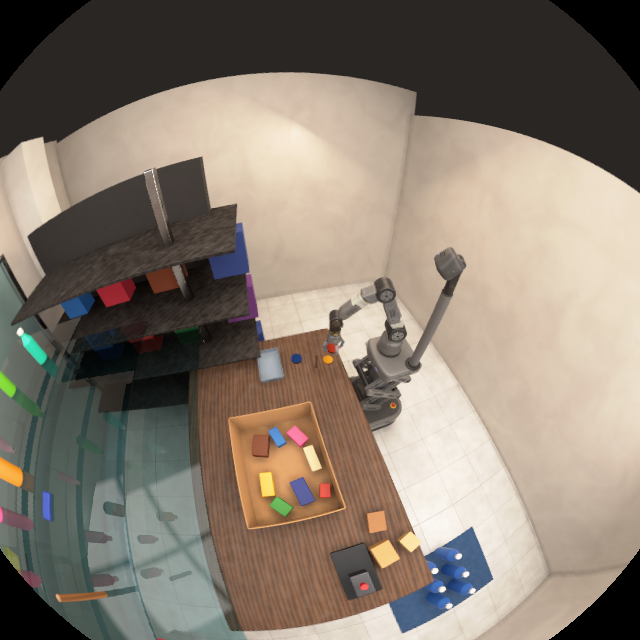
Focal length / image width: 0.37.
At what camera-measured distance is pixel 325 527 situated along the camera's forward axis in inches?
30.54

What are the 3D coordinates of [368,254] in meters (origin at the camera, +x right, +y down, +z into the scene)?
(0.624, -0.843, 2.931)

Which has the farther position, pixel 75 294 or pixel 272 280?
pixel 272 280

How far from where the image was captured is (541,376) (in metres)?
1.142

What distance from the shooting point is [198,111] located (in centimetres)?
127.4

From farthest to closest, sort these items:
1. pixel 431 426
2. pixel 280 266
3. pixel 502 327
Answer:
pixel 280 266 → pixel 431 426 → pixel 502 327

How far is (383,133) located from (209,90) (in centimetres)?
172.5

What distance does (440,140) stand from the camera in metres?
1.536

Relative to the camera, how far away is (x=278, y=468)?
97.3cm

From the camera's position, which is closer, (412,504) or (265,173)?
(412,504)

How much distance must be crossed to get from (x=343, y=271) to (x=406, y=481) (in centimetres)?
247.0

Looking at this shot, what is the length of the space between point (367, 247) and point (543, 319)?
2172mm

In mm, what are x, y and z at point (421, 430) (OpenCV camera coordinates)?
(883, 961, 1781)

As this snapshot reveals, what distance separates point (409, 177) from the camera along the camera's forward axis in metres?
2.153

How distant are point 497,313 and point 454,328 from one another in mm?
574

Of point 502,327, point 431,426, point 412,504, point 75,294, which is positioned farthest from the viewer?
point 431,426

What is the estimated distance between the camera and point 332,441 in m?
1.090

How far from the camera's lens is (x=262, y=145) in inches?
66.88

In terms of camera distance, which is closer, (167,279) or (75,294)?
(75,294)

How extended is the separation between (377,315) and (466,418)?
1.548 metres

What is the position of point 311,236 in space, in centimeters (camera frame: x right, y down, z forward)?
(-9.5, -93.2, 253.7)

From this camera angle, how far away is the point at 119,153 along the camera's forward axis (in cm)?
121.2

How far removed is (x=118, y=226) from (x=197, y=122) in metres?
1.188
